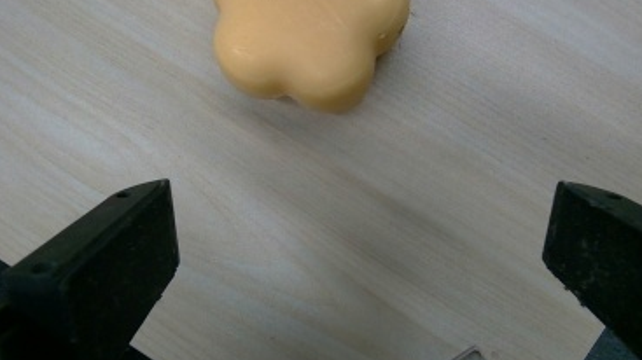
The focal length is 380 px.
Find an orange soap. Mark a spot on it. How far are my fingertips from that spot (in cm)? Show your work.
Where the fingertips would meet: pixel (356, 191), depth ≈ 11.2 cm
Orange soap: pixel (310, 27), depth ≈ 10.9 cm
Ahead = object depth - fingertip depth = 10.9 - 11.2 = -0.3 cm
Right of the fingertips ≈ -1.3 cm
Down from the fingertips ≈ -4.7 cm
Straight-line distance = sqrt(ahead^2 + right^2 + down^2) = sqrt((-0.3)^2 + (-1.3)^2 + (-4.7)^2) = 4.9 cm
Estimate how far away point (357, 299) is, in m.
0.147
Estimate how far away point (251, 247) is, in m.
0.150
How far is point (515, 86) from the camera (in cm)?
14.0
